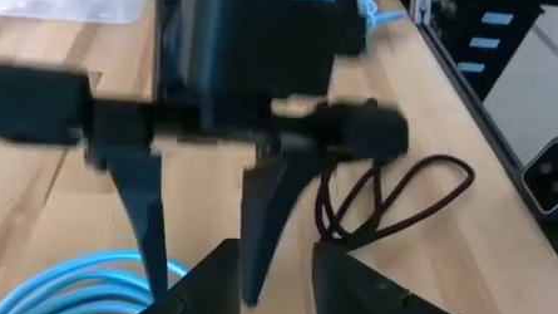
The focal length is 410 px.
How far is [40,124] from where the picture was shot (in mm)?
145

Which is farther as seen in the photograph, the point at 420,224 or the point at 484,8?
the point at 484,8

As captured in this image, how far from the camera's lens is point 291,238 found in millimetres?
283

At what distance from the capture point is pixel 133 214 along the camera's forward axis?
6.77 inches

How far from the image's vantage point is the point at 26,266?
8.98 inches

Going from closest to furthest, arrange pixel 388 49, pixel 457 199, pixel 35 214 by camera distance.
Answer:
pixel 35 214, pixel 457 199, pixel 388 49

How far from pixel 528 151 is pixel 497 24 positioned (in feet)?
1.208

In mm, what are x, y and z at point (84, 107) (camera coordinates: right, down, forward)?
(-77, -20, 155)

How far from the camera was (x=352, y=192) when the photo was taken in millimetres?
315

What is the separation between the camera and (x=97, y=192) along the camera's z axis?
0.923ft

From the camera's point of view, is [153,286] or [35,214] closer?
[153,286]

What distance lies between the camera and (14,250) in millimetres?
234

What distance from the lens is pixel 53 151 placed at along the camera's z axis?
1.002 feet

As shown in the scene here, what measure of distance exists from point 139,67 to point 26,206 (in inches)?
7.87

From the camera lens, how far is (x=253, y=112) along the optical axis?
0.186 meters

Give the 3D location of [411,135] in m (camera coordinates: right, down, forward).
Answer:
(0.122, -0.020, 0.393)

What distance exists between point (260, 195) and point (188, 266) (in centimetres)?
8.2

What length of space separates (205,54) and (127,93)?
0.901 ft

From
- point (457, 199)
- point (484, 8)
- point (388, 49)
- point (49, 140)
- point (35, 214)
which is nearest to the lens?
point (49, 140)

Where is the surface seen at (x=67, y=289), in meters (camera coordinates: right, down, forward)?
(-0.123, 0.076, 0.219)

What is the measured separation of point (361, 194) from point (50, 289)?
0.227 m

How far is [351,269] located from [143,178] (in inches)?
4.40

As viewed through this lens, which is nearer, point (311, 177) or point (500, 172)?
point (311, 177)
